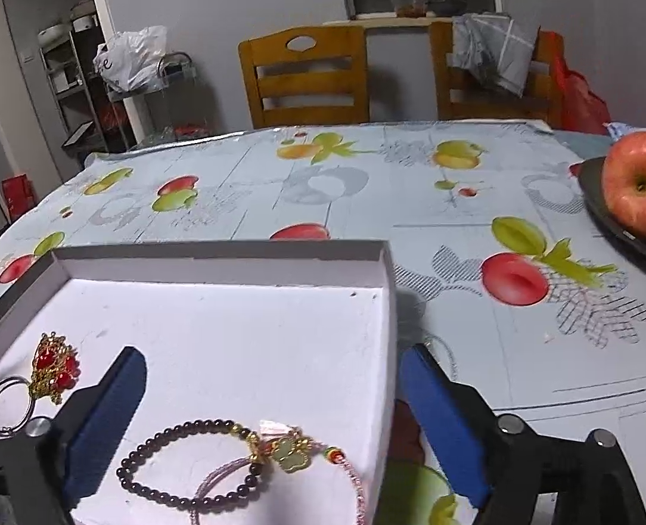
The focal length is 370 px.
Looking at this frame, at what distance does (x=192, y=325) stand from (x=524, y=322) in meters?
0.21

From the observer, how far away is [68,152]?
204.6 centimetres

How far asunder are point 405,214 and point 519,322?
14.3 cm

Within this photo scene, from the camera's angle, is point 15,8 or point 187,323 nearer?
point 187,323

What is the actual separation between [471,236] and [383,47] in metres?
1.03

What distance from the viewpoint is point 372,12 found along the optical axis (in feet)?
3.43

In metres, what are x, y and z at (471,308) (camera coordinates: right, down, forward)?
(0.094, 0.029, 0.217)

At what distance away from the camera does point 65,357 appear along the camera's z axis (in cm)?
19.9

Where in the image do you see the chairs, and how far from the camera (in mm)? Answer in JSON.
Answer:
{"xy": [305, 73], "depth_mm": 1051}

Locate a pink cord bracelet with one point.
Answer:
[292,520]

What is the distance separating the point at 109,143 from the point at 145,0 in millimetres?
1358

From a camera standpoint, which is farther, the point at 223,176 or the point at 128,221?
the point at 223,176

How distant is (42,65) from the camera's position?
1.67 meters

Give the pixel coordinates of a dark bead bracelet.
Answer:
[179, 467]

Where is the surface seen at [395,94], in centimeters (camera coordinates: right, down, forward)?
(26.1, -56.4, 114.3)

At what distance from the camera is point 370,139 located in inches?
18.14

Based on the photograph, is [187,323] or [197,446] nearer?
[197,446]

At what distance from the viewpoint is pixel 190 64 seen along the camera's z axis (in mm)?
1072

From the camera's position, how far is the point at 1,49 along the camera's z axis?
131.2 centimetres

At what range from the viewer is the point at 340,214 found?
1.051ft
